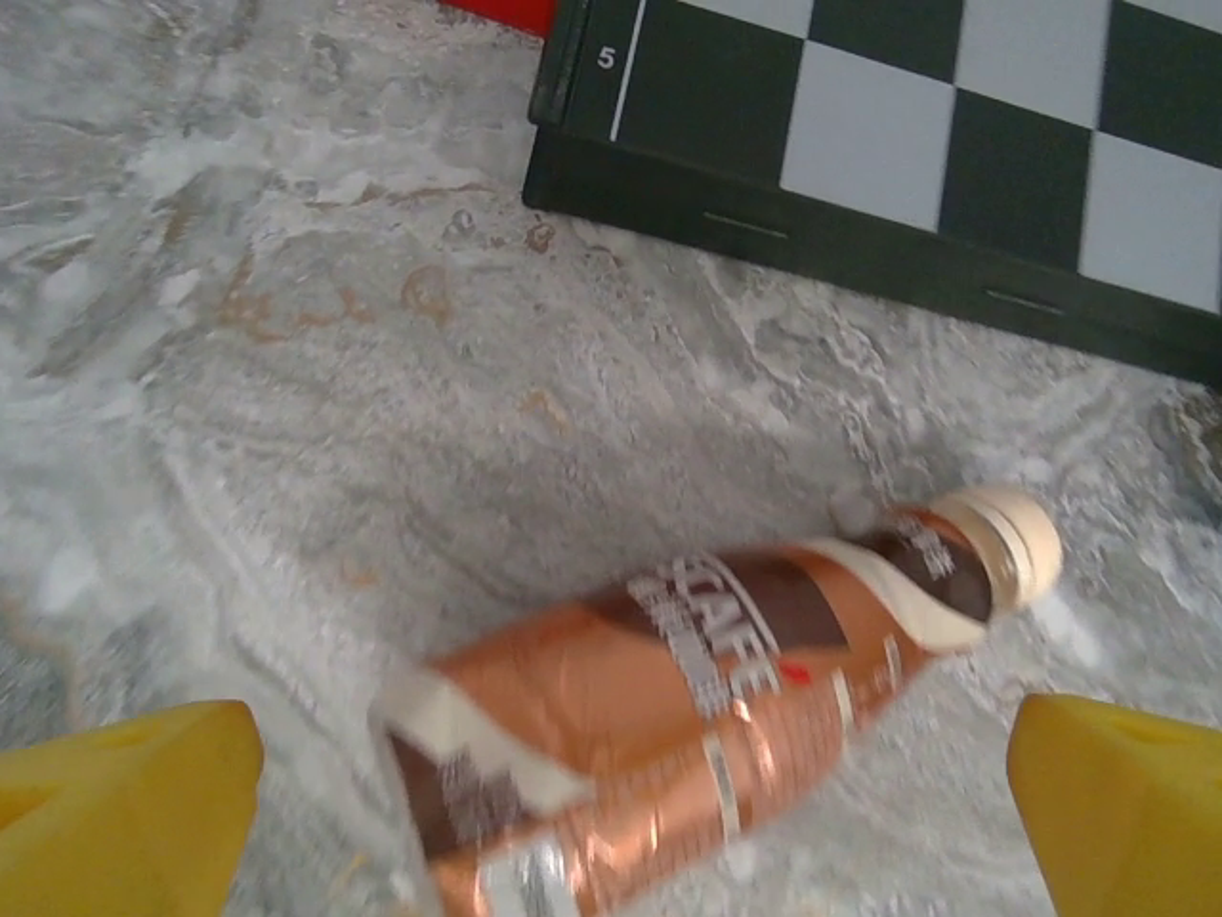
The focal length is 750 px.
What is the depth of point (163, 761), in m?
0.076
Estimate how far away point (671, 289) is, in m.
0.208
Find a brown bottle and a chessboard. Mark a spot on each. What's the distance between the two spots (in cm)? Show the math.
Brown bottle: pixel (587, 749), depth ≈ 13.0 cm
Chessboard: pixel (1003, 163), depth ≈ 18.4 cm
Difference in the image plane ≈ 16.0 cm
Depth difference = 18.4 - 13.0 = 5.4 cm
Straight-line distance = sqrt(difference in the image plane^2 + depth difference^2) = sqrt(16.0^2 + 5.4^2) = 16.9 cm
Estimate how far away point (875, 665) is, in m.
0.154
